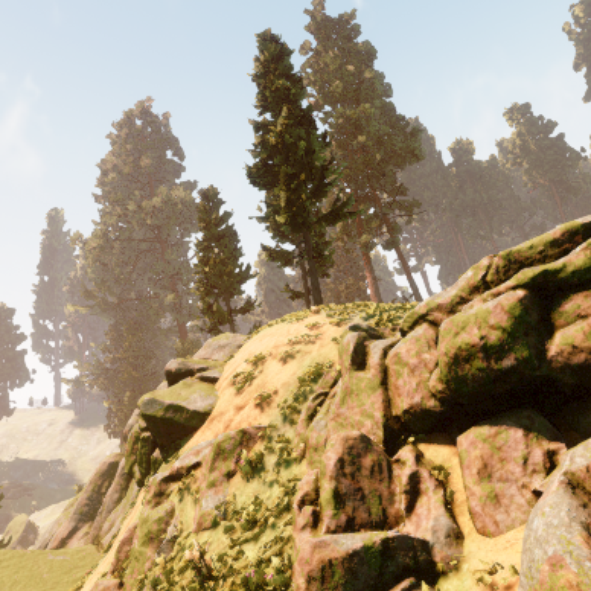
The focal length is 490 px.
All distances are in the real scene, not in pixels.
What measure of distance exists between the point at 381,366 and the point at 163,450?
962 centimetres

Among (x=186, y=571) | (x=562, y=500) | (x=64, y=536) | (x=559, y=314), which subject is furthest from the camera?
(x=64, y=536)

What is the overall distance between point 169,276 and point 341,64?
134 feet

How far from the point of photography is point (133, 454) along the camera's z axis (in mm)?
21218

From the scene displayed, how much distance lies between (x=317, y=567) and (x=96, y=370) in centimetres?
7983

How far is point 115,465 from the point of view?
3449cm

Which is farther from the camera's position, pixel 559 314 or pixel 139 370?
pixel 139 370

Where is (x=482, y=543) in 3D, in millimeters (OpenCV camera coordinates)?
(3095, 4010, 8697)

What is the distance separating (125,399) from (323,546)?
62584 mm

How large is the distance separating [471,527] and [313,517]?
112 inches

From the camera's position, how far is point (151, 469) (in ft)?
60.1

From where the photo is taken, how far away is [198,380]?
62.0 feet

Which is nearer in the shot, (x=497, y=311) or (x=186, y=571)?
(x=497, y=311)

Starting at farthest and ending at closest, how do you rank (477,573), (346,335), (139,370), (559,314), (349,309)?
(139,370)
(349,309)
(346,335)
(559,314)
(477,573)

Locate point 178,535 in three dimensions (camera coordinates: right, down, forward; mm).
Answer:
(-3033, 6117, 13810)

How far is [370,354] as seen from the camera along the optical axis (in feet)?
43.0

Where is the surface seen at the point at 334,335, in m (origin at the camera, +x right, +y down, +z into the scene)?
(1.26, 1.20, 16.10)

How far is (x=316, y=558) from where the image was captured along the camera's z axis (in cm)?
846

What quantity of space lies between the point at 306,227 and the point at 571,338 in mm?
16366

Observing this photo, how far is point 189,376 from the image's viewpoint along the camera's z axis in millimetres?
19536

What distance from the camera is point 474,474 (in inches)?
369

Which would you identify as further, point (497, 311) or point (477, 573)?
point (497, 311)

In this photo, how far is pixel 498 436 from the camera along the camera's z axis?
374 inches
